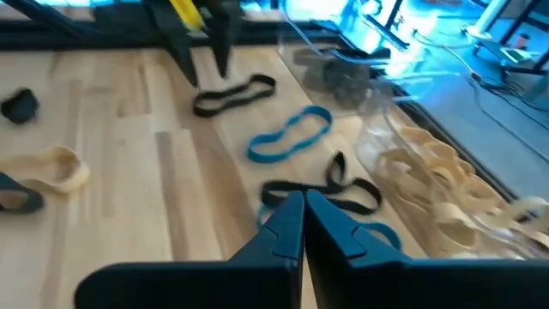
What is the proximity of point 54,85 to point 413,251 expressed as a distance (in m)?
0.515

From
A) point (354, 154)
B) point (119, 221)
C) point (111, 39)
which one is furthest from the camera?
point (111, 39)

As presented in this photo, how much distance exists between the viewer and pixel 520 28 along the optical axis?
10.008 feet

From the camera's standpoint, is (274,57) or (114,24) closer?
(114,24)

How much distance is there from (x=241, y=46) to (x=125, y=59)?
0.210 m

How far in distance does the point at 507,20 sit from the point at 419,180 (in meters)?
4.358

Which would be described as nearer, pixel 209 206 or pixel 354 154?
pixel 209 206

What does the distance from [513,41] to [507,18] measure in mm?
633

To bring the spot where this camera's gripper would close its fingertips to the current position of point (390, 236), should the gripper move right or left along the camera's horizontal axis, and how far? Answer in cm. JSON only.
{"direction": "right", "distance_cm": 11.2}

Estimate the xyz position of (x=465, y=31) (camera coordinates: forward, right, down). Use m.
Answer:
(3.423, 2.304, -1.525)

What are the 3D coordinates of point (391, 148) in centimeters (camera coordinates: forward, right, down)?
(40.1, 16.1, -0.7)

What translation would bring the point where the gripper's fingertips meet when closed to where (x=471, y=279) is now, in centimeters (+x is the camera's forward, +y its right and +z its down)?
(-7.5, 1.3, -0.3)

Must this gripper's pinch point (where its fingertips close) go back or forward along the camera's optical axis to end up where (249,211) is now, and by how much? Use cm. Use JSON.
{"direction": "forward", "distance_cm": 19.5}

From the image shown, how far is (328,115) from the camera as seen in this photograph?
16.96 inches

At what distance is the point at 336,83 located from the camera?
422 mm

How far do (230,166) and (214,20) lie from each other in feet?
0.546

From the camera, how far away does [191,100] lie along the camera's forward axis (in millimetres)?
414

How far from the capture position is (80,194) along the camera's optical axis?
28.4 cm

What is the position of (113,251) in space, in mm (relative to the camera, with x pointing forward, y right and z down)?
(252, -152, 89)

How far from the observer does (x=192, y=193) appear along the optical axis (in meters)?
0.307

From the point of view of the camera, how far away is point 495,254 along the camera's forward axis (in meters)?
0.315

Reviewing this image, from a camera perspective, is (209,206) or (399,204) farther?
(399,204)

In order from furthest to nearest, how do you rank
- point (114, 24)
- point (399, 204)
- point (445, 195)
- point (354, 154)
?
1. point (354, 154)
2. point (399, 204)
3. point (445, 195)
4. point (114, 24)

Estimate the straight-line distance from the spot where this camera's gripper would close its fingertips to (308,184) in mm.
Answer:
223

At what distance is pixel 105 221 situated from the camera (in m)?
0.269

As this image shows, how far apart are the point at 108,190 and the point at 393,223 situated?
1.042ft

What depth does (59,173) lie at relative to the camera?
295mm
